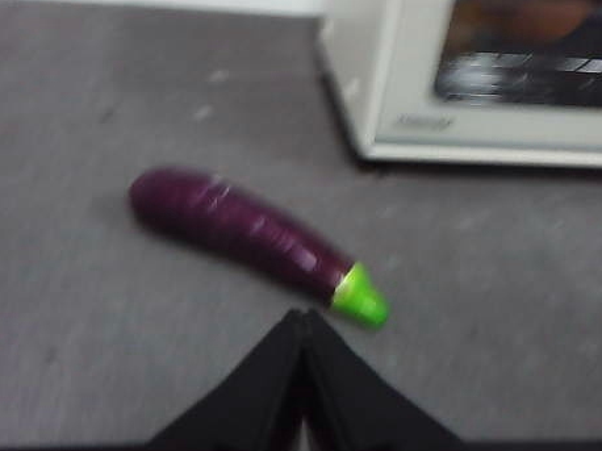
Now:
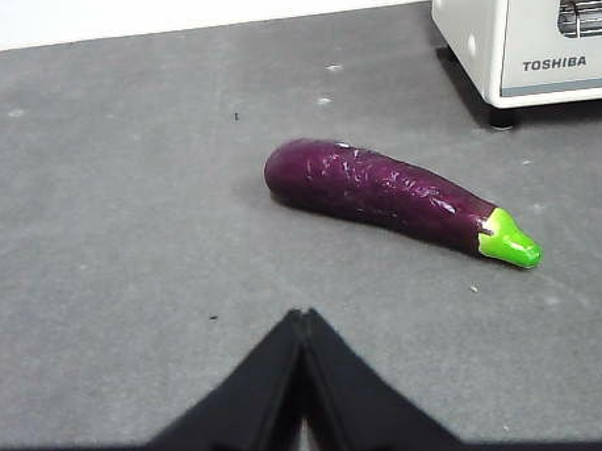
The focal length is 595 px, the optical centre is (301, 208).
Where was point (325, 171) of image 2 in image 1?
[193, 206]
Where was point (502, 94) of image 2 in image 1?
[376, 143]
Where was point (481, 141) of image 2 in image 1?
[351, 183]
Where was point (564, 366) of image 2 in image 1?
hidden
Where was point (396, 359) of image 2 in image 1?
hidden
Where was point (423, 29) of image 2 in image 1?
[310, 50]
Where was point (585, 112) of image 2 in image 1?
[446, 166]
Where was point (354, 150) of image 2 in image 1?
[226, 186]
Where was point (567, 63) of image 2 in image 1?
[436, 124]
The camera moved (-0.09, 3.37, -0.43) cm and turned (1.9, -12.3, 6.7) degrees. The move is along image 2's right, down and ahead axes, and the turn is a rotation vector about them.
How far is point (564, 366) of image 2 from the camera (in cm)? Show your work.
Same point in image 1: hidden, so can't triangulate
Depth by eye ≈ 25.8 cm
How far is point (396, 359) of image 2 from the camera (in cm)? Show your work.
Same point in image 1: hidden, so can't triangulate
Depth by eye ≈ 27.1 cm
